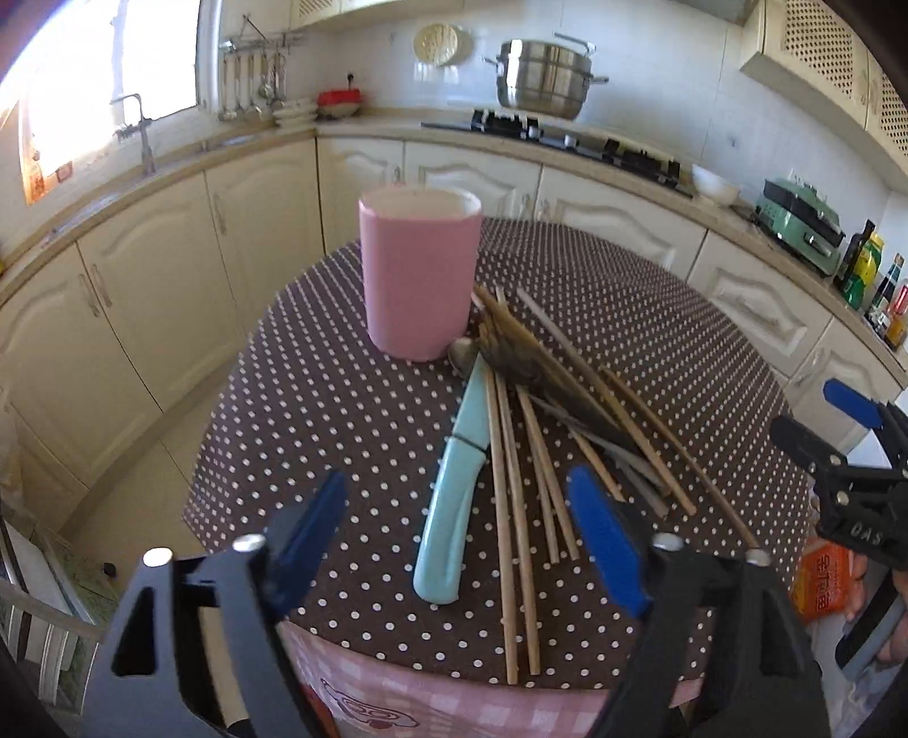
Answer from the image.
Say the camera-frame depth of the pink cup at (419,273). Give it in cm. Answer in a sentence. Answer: Relative to the camera, the pink cup at (419,273) sits at a depth of 21.3 cm.
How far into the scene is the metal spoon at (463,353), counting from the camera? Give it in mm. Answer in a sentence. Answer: The z-distance from the camera to the metal spoon at (463,353) is 254 mm.
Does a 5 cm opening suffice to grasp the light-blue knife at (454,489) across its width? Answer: yes
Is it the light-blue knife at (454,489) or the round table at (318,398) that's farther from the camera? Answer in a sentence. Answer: Seen from the camera, of the light-blue knife at (454,489) and the round table at (318,398) the further one is the round table.
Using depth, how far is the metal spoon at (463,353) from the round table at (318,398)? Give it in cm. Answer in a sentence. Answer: The distance separating the metal spoon at (463,353) and the round table at (318,398) is roughly 10.8 cm.
